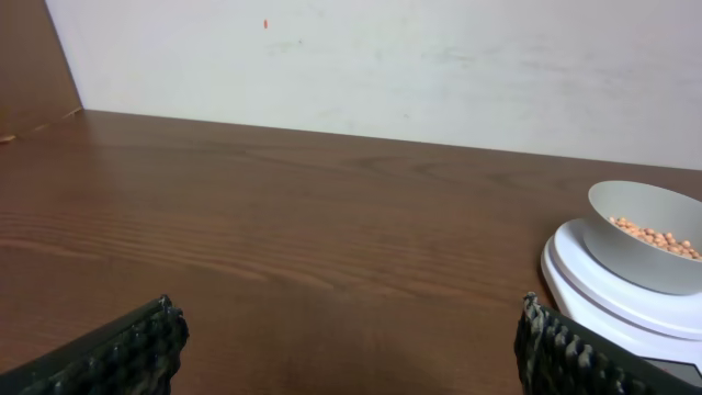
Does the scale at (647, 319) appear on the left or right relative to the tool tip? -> Right.
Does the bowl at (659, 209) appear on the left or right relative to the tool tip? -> Right.
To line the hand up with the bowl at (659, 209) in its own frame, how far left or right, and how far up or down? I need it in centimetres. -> Right: 29.8 centimetres, down: 8.8 centimetres.
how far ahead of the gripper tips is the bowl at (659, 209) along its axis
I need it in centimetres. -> 23.3 centimetres.
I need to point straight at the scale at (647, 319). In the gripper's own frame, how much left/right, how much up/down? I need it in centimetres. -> Right: 22.5 centimetres, down: 13.0 centimetres.
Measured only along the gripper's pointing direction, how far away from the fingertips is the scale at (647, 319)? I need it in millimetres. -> 131 millimetres.
